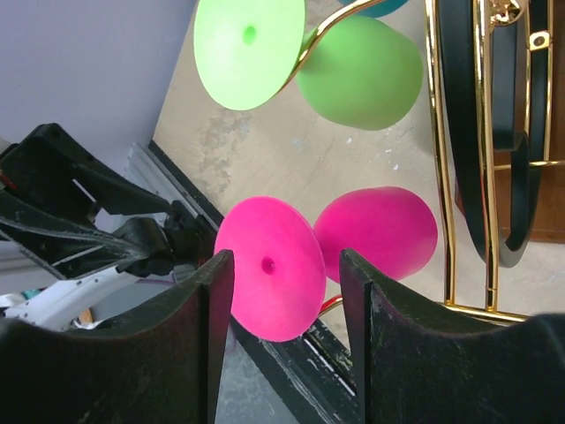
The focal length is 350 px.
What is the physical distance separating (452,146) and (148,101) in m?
0.716

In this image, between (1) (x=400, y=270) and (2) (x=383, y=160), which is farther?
(2) (x=383, y=160)

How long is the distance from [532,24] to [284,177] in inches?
12.73

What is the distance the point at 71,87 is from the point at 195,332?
0.673 m

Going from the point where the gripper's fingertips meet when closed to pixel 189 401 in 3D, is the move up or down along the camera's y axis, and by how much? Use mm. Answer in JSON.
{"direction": "down", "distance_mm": 28}

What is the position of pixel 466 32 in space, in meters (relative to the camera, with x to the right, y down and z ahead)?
(0.051, -0.053, 0.099)

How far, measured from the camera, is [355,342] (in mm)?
112

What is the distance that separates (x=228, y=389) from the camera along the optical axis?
1.995 ft

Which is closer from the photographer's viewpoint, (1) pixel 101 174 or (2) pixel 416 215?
(2) pixel 416 215

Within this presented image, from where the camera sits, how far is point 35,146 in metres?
0.284

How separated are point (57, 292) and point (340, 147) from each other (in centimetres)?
45.9

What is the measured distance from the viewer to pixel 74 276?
30.0 centimetres

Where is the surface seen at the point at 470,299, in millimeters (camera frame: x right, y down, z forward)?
(191, 88, 362)

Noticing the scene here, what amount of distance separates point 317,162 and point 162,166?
0.381m

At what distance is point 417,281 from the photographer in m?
0.397

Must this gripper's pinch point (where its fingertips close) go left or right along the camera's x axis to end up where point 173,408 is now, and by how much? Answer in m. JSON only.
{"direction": "left", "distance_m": 0.024}

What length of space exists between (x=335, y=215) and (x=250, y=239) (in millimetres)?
76

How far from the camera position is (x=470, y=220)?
5.12 inches

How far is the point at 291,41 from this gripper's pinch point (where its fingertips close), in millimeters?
95

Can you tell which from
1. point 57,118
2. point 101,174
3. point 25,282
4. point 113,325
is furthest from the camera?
point 25,282

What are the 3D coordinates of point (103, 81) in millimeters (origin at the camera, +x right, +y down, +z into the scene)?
(-338, -247, 627)

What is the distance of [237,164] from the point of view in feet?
1.867

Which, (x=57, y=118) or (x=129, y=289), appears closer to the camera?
(x=57, y=118)

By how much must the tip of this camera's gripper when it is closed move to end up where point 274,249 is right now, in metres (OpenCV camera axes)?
(-0.006, 0.001, 0.027)

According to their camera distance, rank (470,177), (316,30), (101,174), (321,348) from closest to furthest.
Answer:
(470,177) < (316,30) < (101,174) < (321,348)

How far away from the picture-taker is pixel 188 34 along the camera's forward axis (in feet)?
2.066

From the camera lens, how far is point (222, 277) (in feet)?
0.386
